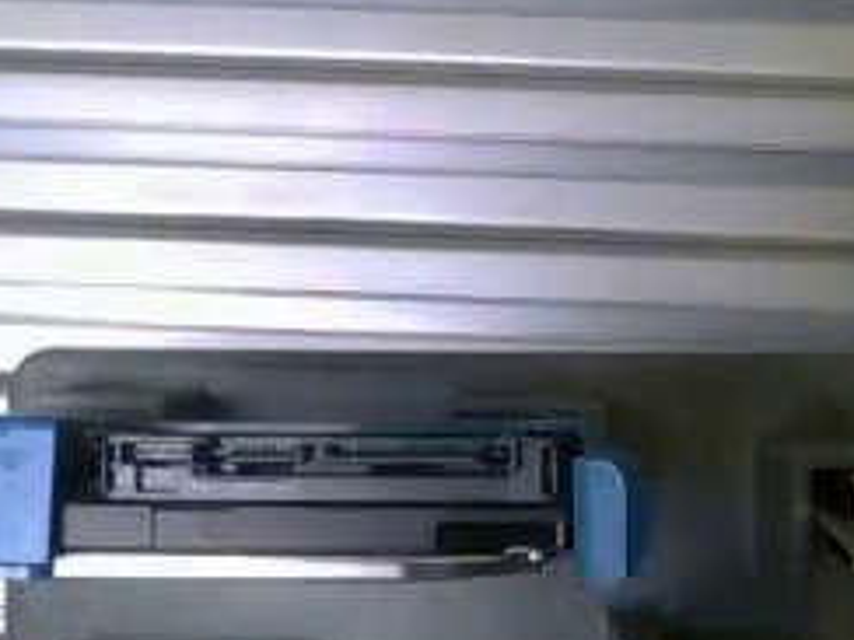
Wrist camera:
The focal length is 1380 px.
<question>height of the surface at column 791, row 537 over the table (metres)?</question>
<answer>0.042</answer>
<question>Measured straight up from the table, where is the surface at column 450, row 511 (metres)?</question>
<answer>0.156</answer>
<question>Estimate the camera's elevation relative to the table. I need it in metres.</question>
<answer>0.335</answer>
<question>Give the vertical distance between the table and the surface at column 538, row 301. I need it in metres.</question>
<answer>0.000</answer>
